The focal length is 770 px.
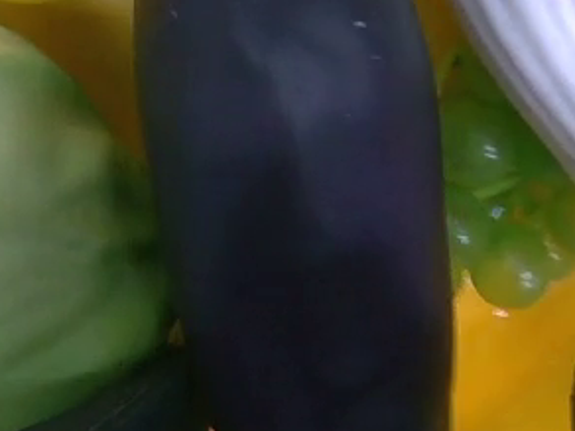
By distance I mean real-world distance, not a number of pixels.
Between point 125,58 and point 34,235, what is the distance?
64 mm

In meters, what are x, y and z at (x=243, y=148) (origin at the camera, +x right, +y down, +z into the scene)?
(-0.005, -0.008, 0.097)

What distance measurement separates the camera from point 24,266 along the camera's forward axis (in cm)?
11.7

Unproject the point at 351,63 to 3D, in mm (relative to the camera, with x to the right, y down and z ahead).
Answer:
(8, -18, 96)

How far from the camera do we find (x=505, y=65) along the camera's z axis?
0.123 meters

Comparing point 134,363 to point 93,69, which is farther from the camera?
point 93,69

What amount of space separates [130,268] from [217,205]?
0.104ft

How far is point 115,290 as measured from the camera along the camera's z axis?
0.412ft

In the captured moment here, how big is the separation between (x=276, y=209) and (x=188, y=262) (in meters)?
0.018

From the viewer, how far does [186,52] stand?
9.8 cm

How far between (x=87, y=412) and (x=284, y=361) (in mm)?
29

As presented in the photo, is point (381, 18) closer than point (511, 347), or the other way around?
point (381, 18)

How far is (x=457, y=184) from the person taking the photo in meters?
0.159

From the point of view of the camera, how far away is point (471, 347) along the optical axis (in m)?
0.212

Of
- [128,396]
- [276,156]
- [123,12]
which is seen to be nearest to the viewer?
[276,156]

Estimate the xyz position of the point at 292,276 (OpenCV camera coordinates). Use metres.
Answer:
(0.001, 0.008, 0.104)

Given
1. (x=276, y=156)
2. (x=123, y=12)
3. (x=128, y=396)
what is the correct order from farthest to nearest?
(x=123, y=12)
(x=128, y=396)
(x=276, y=156)

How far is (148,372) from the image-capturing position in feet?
0.431

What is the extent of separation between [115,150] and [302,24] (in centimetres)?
4.8

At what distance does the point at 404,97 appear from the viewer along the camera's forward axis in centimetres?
10.0

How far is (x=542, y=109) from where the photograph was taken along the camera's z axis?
0.406 feet

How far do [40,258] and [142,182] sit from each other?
0.074 feet

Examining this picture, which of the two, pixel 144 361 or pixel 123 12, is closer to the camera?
pixel 144 361
